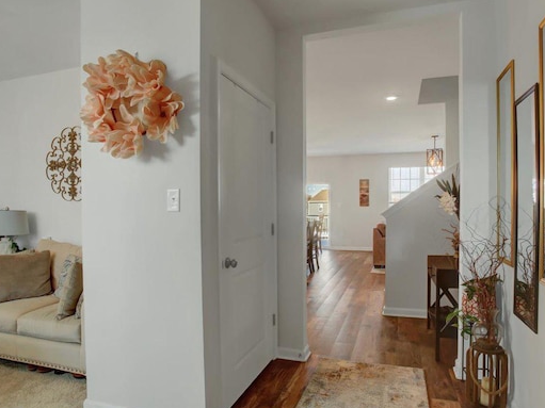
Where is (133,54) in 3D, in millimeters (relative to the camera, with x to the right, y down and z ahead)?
(-767, -829, 2019)

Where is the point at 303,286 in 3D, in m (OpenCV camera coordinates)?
(0.25, 0.66, 2.82)

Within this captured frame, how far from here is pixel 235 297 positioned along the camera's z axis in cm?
222

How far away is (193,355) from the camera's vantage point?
6.14ft

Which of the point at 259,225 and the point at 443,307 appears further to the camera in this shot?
the point at 443,307

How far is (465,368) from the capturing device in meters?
2.34

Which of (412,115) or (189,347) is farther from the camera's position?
(412,115)

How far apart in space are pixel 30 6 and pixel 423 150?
8.60 meters

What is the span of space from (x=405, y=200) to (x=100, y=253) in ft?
10.2

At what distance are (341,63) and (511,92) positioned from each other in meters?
1.88

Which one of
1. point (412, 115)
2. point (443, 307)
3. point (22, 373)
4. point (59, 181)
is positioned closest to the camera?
point (22, 373)

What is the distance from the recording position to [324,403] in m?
2.17

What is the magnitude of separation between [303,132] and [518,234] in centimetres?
162

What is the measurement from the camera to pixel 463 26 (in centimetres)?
240

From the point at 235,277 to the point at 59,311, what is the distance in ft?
4.66

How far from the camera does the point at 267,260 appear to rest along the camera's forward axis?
2704 mm

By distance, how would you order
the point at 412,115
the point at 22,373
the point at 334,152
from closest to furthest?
1. the point at 22,373
2. the point at 412,115
3. the point at 334,152

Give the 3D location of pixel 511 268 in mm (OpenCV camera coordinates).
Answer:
(1411, 384, 2014)

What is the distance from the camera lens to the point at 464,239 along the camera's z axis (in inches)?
94.3

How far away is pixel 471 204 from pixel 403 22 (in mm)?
1404

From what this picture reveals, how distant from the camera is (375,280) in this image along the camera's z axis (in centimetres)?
579

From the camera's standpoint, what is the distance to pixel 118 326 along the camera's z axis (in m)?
2.08

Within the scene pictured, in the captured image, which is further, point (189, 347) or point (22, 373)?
point (22, 373)
